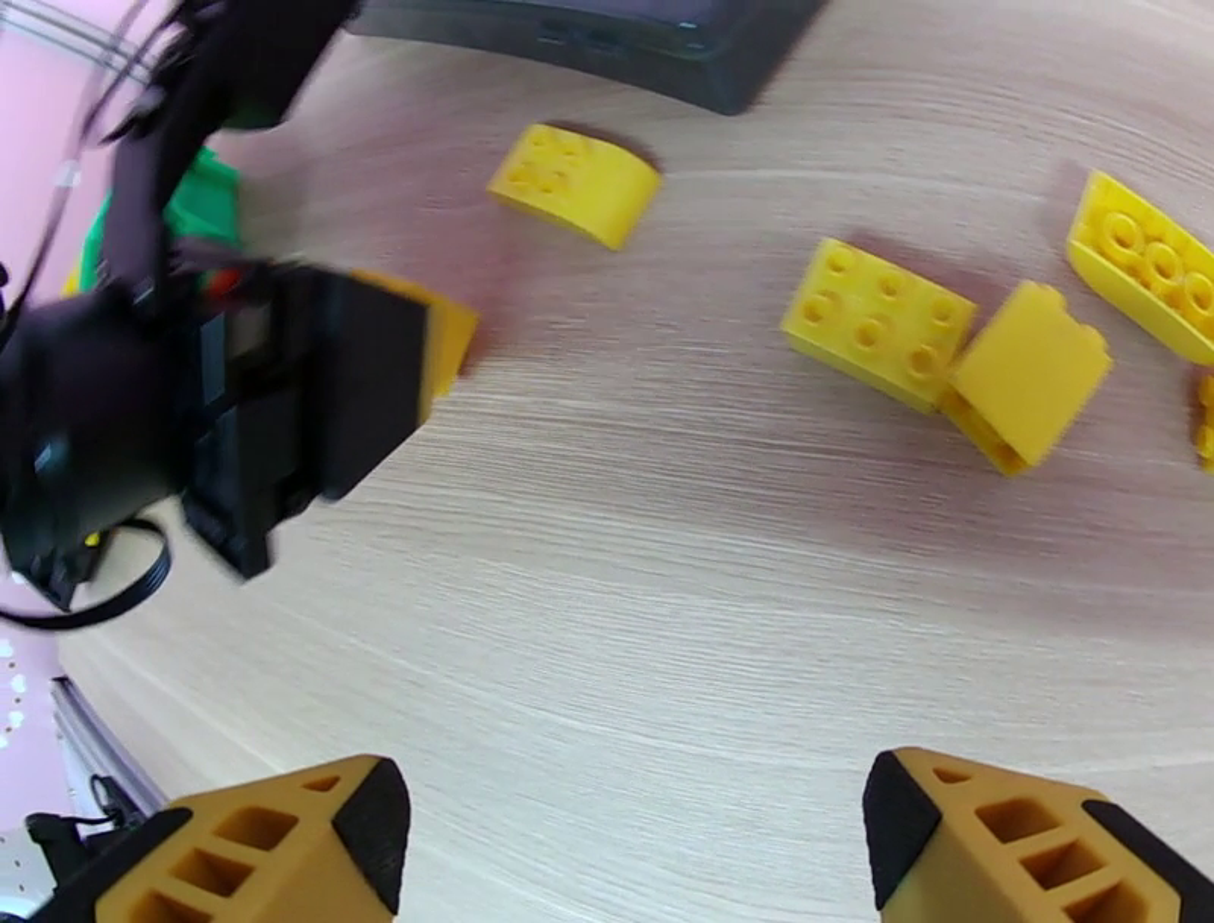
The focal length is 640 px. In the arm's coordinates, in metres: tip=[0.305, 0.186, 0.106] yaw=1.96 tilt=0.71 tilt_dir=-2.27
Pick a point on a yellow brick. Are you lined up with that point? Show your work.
Yellow brick: pixel (862, 315)
Spot straight below the gripper: (760, 684)
Error right in the picture ≈ 0.035 m
Error up in the picture ≈ 0.102 m
Picture right, in the arm's axes = (cos(yaw), sin(yaw)) = (cos(1.96), sin(1.96)) = (-0.379, 0.925)
Picture up, in the arm's axes = (-sin(yaw), cos(yaw)) = (-0.925, -0.379)
Move = error right × picture right + error up × picture up = 0.035 × (-0.379, 0.925) + 0.102 × (-0.925, -0.379) = (-0.108, -0.006) m
New position = tip + move = (0.305, 0.186) + (-0.108, -0.006) = (0.197, 0.180) m
Distance to move = √((-0.108)² + (-0.006)²) = 0.108 m
Lined up (within 0.02 m)? 0.108 ≥ 0.02, so no
